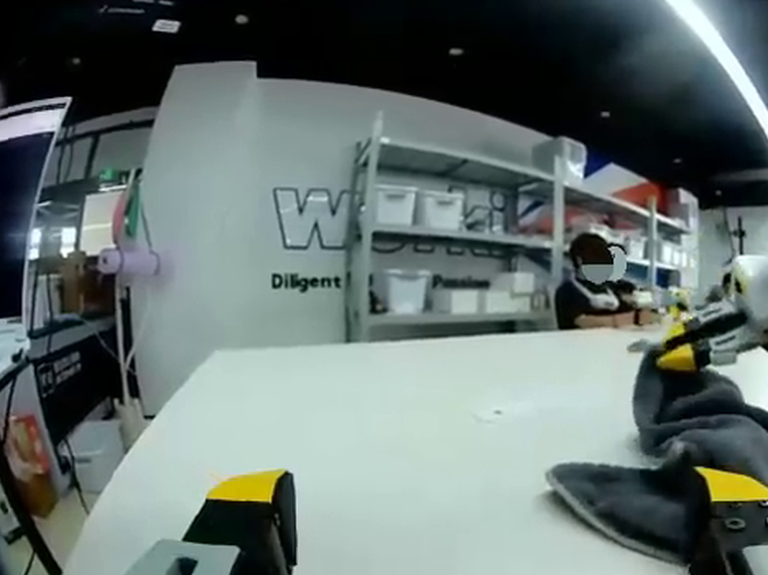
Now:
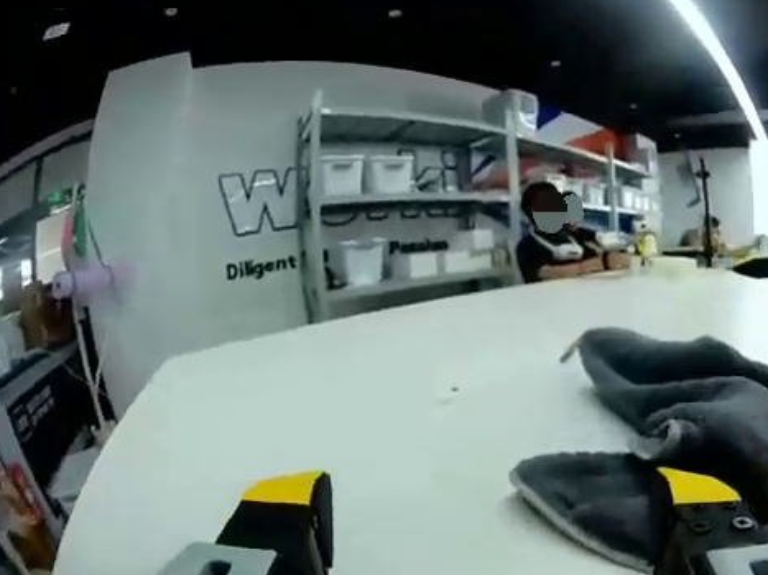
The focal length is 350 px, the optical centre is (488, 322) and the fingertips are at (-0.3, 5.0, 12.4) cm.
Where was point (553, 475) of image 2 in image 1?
[584, 479]
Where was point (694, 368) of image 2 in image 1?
[703, 408]
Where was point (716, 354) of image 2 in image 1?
[723, 397]
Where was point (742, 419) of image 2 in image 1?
[734, 445]
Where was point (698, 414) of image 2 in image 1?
[700, 439]
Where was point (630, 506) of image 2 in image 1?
[649, 511]
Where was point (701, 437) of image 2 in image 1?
[701, 457]
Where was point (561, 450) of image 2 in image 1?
[587, 461]
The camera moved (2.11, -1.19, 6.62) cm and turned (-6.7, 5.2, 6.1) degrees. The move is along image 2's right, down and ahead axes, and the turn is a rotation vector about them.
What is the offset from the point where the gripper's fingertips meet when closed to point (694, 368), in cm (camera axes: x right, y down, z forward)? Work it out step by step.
In image 1: (703, 408)
Lens distortion: too large to triangulate
Estimated depth ≈ 26.6 cm
Right of the camera ≈ 18.1 cm
Down from the camera ≈ 4.0 cm
From the fingertips = (right, down, depth) - fingertips = (18.1, 4.0, 26.6) - (-0.3, 5.0, 12.4) = (18.4, -1.0, 14.2) cm
Between the fingers? no
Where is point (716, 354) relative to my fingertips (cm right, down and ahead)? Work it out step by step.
In image 1: (723, 397)
Lens distortion: too large to triangulate
Estimated depth ≈ 25.2 cm
Right of the camera ≈ 19.5 cm
Down from the camera ≈ 2.7 cm
From the fingertips = (right, down, depth) - fingertips = (19.5, 2.7, 25.2) - (-0.3, 5.0, 12.4) = (19.8, -2.3, 12.8) cm
Between the fingers? no
